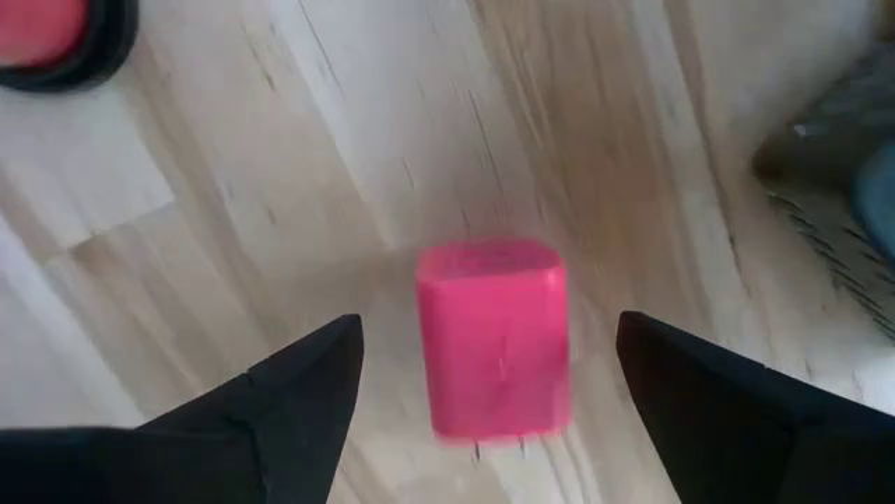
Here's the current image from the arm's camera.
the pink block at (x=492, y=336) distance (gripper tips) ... 1.3 cm
